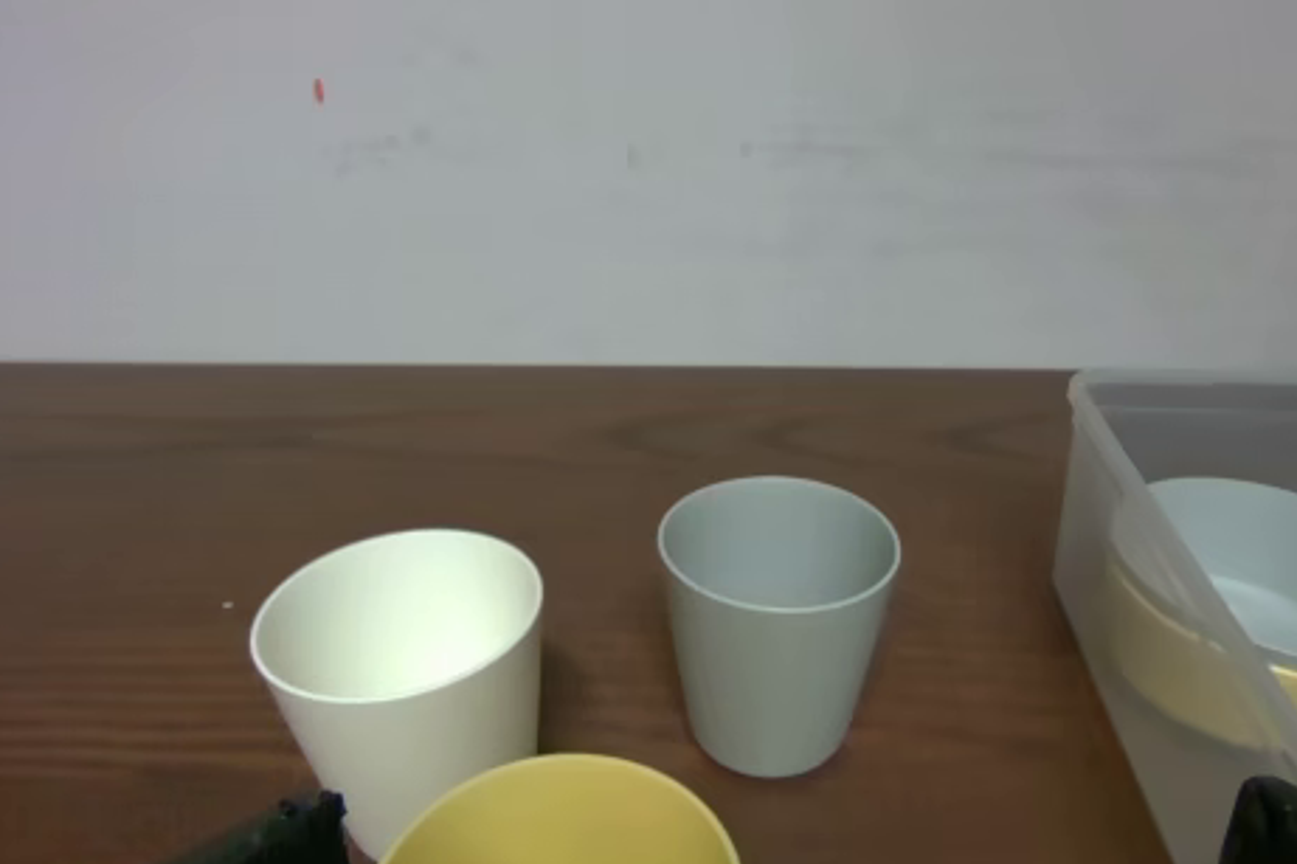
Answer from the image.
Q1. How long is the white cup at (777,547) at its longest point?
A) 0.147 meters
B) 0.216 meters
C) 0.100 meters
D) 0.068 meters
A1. C

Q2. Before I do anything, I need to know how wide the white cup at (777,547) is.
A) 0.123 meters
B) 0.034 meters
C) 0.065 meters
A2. C

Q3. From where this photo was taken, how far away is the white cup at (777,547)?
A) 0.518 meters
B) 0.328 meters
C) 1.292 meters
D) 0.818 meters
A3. B

